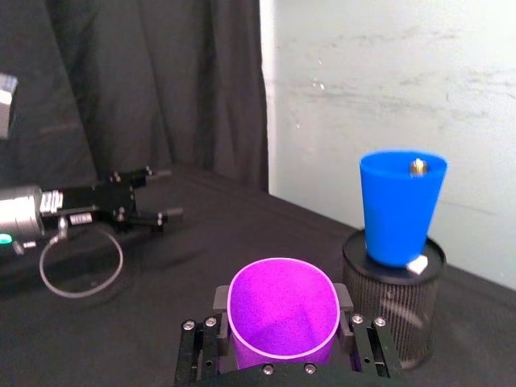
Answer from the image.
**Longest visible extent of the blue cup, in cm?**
approximately 9.6 cm

